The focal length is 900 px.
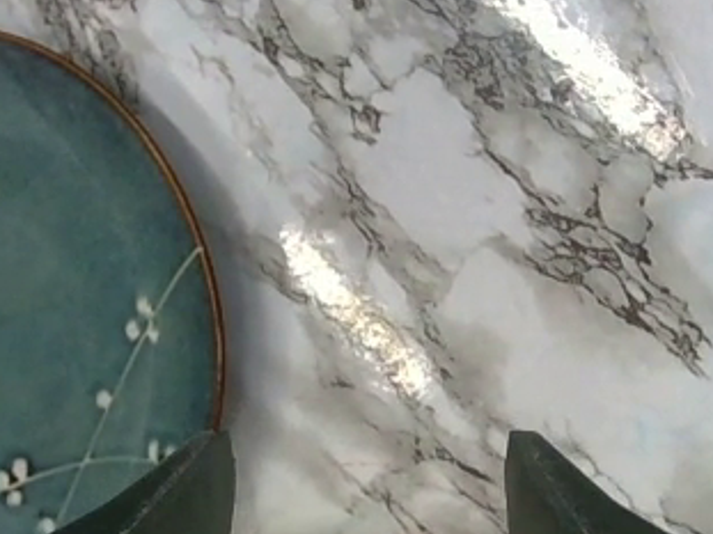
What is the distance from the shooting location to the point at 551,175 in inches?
10.68

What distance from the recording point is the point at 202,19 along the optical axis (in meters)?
0.311

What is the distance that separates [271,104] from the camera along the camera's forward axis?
30.3 cm

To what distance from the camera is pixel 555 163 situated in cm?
27.1

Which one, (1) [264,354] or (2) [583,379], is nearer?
(2) [583,379]

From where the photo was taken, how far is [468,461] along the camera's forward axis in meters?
0.286

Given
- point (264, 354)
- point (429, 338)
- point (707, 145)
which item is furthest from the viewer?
point (264, 354)

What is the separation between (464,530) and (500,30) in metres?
0.158

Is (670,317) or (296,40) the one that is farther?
(296,40)

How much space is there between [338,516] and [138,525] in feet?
0.694

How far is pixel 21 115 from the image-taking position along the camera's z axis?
1.050 ft

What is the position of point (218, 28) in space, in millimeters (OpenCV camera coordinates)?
(-45, -79, 309)

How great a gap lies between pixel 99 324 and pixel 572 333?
16.5 cm

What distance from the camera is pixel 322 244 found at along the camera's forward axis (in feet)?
0.984

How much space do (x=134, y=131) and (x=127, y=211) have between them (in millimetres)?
31

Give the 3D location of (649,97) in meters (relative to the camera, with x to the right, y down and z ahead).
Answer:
(0.085, -0.049, 0.260)

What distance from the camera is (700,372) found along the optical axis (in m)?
0.258

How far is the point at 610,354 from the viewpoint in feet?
0.878

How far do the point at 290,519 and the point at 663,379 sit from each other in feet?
0.447

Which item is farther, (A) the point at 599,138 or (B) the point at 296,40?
(B) the point at 296,40

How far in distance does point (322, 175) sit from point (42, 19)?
12.2cm

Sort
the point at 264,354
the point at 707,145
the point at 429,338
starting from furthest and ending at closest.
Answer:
the point at 264,354 > the point at 429,338 > the point at 707,145

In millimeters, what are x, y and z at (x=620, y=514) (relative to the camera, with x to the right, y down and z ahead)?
(31, 29, 101)
